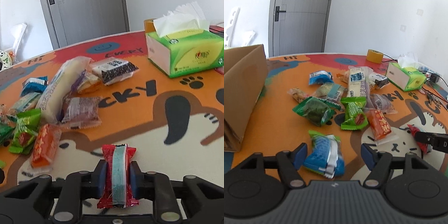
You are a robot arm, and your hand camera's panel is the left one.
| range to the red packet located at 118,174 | 0.110 metres |
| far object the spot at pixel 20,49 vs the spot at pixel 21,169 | the spot at pixel 20,49 |
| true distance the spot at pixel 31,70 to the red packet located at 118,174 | 0.438 metres |
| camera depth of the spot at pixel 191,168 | 0.159 metres |
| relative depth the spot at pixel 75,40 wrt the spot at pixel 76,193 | 1.791 metres |
